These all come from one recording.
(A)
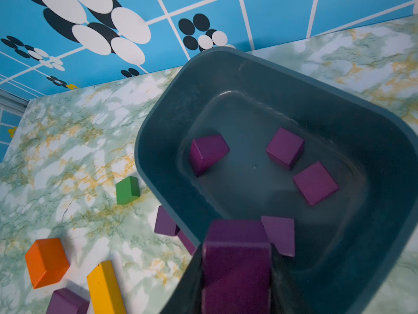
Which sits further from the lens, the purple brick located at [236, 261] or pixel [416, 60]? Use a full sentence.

Comparing how far pixel [416, 60] and the purple brick located at [236, 261] are from the camera, the farther is pixel [416, 60].

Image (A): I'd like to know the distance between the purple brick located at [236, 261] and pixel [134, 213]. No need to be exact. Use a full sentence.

The distance of the purple brick located at [236, 261] from pixel [134, 213] is about 9 inches.

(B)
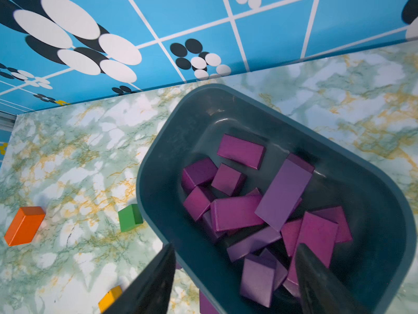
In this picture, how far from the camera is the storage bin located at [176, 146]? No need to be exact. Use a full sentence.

From where the picture was taken, the storage bin located at [176, 146] is about 10 inches away.

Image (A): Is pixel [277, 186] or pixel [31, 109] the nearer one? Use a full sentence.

In the depth comparison of pixel [277, 186] and pixel [31, 109], the closer one is pixel [277, 186].

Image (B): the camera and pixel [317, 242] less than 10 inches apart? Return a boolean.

True

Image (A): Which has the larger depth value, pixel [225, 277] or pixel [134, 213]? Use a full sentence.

Of pixel [225, 277] and pixel [134, 213], the one with the larger depth is pixel [134, 213].

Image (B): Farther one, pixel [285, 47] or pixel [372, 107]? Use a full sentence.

Depth comparison of pixel [285, 47] and pixel [372, 107]: the farther is pixel [285, 47].

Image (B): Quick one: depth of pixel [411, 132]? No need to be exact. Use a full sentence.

Pixel [411, 132] sits 6 inches from the camera.

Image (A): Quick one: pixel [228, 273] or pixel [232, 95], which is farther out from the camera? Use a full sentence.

Between pixel [232, 95] and pixel [228, 273], the object deeper in the scene is pixel [232, 95].

